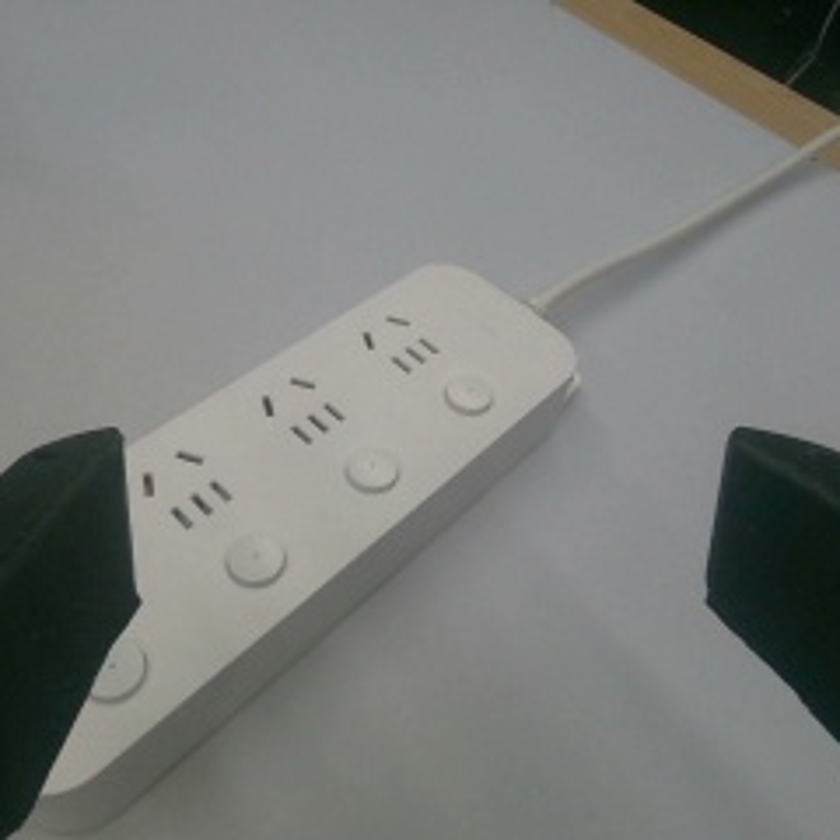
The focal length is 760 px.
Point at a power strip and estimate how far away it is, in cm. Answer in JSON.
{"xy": [295, 484], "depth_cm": 20.9}
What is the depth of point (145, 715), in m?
0.167
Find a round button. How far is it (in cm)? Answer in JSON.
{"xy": [257, 554], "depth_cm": 19.3}
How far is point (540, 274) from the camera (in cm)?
32.2
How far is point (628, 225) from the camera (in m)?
0.347
